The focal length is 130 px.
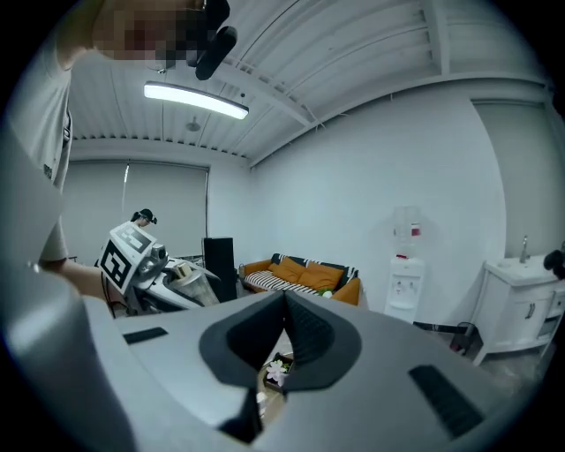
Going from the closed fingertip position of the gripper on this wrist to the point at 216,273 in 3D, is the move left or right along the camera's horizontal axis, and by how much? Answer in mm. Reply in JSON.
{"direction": "left", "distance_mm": 959}

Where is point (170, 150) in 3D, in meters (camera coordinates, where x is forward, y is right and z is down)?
(2.071, -2.386, -1.563)

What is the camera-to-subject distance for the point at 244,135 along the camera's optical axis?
2287 mm

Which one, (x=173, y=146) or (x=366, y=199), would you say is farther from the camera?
(x=173, y=146)

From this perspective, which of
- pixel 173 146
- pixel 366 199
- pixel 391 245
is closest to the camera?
pixel 391 245

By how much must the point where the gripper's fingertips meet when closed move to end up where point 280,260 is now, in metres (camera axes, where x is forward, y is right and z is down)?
(2.375, -0.080, 0.626)

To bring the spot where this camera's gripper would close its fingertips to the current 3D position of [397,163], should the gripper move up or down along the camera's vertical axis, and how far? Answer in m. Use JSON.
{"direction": "up", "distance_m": 0.731}

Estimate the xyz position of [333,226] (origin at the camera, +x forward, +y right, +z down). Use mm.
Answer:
(1796, 672, 18)

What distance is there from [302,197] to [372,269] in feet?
4.877

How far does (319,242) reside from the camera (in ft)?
6.464

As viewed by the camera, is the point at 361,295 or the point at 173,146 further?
the point at 173,146

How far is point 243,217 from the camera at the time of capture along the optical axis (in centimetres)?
316.9

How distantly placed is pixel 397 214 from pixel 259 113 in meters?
2.318

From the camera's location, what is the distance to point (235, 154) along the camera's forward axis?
9.776ft

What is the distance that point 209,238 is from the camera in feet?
5.496

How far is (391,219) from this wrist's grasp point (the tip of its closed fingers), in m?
1.636

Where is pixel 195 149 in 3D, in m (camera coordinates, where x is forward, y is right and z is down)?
(2.410, -1.983, -1.678)

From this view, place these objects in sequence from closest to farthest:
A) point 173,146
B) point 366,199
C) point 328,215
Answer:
1. point 366,199
2. point 328,215
3. point 173,146

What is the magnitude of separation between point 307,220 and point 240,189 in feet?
6.467

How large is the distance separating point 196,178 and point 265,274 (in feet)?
8.646

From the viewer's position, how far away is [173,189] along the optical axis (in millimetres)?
2356

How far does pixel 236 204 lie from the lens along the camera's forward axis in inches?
120.95

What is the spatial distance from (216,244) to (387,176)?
2.315 metres

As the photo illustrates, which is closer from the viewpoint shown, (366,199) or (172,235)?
(366,199)

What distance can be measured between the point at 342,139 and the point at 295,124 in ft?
2.984

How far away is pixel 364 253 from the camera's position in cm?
147.2

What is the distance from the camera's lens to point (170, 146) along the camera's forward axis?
205.2 centimetres
